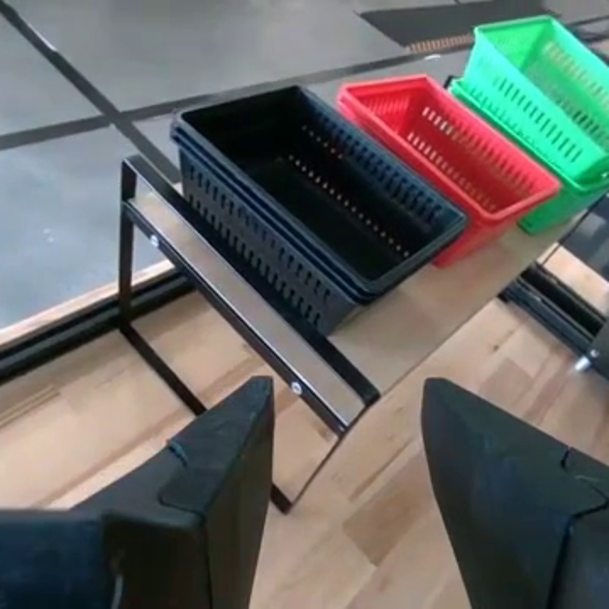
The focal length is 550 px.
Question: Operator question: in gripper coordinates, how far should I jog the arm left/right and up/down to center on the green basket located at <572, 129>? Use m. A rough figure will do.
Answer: 0.21 m right / 0.04 m up.

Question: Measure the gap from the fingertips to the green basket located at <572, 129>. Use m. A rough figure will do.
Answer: 0.44 m.

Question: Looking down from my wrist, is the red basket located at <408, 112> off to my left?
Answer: Nope.

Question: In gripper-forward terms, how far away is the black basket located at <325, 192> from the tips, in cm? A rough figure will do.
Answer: 29 cm.

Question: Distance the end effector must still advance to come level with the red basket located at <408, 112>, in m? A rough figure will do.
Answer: 0.41 m.

